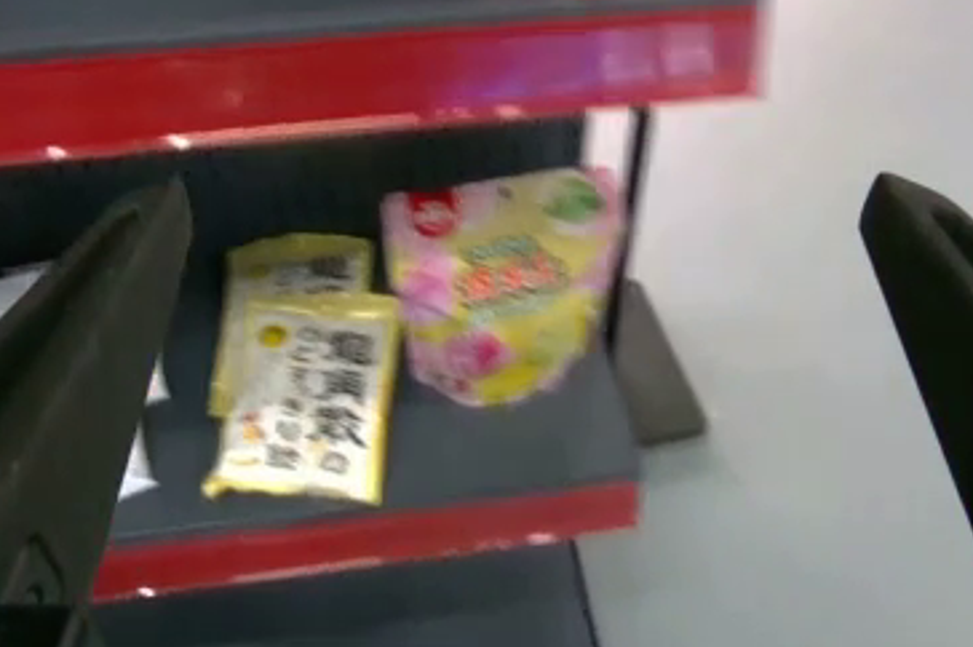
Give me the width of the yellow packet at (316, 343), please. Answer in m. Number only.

0.116

